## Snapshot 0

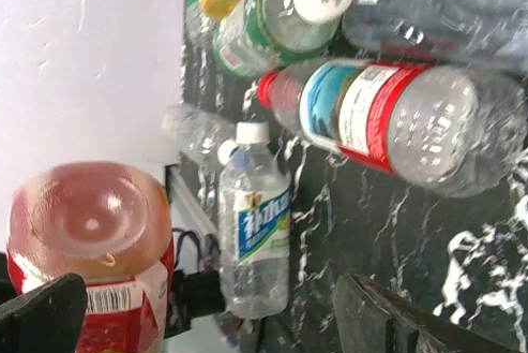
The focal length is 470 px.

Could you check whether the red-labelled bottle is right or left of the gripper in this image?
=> Left
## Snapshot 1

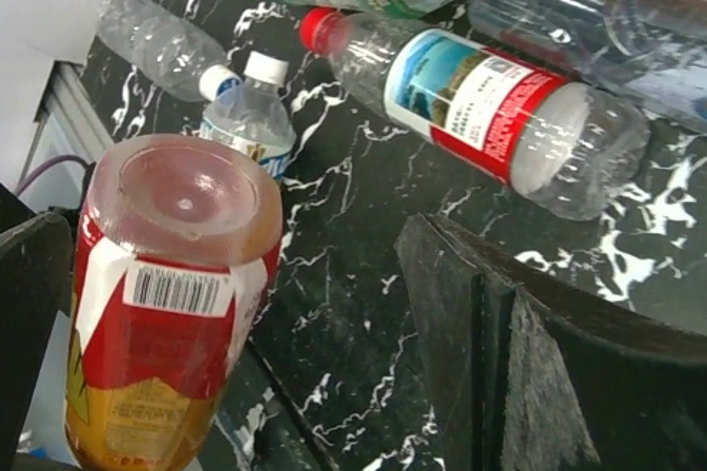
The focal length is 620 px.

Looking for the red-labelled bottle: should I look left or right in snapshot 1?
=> Left
